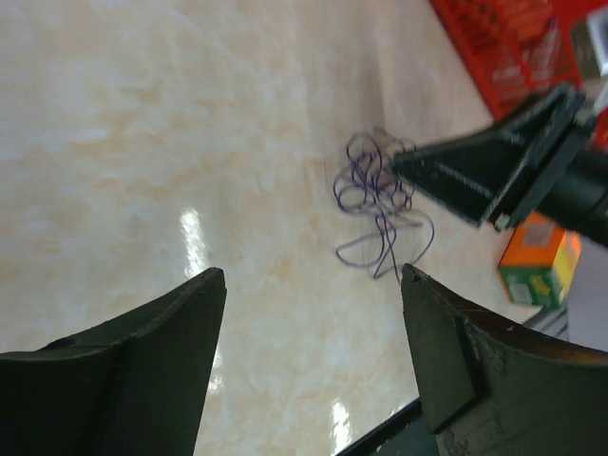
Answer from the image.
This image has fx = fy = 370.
Question: What forward distance along the tool axis separates the fingertips from the red basket @ <514, 47>? In cm, please. Digits only.
Answer: 34.5

Question: The red basket @ <514, 47> is on the left or the right of the end effector?
Answer: right

